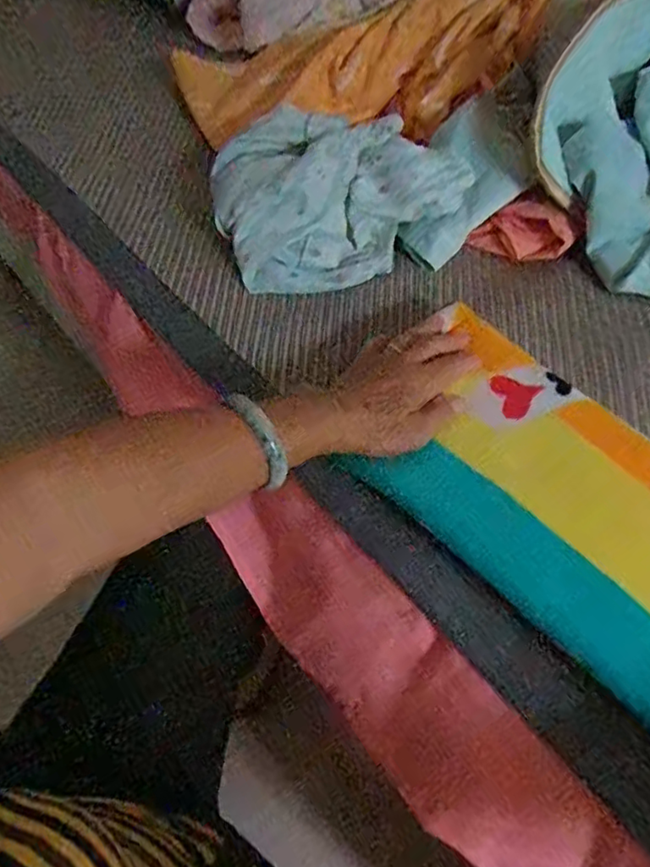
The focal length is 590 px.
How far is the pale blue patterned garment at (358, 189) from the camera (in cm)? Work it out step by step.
Opposite edges: (210, 183), (472, 183)
Physical span ≈ 26.8 cm
Apparent span = 472 - 210 = 262 px
Depth = focal length * physical span / apparent span = 590 * 26.8 / 262 = 60.4 cm
